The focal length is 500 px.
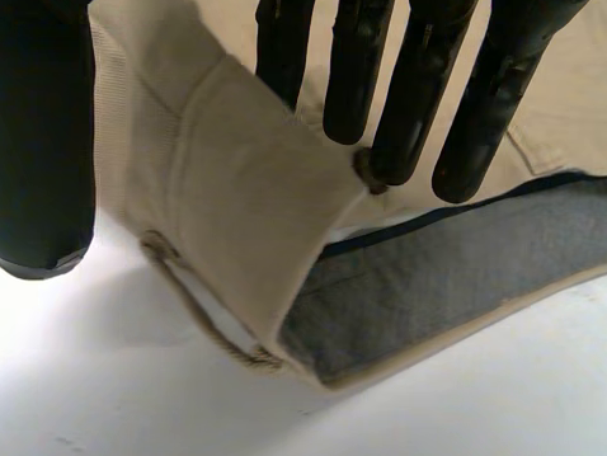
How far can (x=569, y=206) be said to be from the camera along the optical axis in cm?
23.6

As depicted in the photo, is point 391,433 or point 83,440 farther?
point 391,433

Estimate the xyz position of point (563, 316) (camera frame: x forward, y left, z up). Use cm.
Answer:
(20.1, -10.3, -3.5)

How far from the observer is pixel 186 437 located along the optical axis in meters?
0.135

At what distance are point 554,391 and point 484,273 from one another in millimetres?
49

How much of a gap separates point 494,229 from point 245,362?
12.3 cm

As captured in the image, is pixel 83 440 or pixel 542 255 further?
pixel 542 255

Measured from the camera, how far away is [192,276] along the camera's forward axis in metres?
0.160

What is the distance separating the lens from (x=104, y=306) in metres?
0.147

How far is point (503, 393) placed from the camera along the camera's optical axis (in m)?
0.174

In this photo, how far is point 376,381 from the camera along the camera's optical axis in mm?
161

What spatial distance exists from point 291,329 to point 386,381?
35 millimetres

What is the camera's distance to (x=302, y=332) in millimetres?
163

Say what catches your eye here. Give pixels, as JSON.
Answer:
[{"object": "waistband", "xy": [244, 211]}]

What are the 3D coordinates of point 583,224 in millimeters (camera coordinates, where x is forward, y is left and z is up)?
(233, -127, 2)

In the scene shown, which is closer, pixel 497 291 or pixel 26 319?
pixel 26 319

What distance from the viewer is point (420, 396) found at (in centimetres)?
16.4

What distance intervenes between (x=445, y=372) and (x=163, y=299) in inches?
3.83
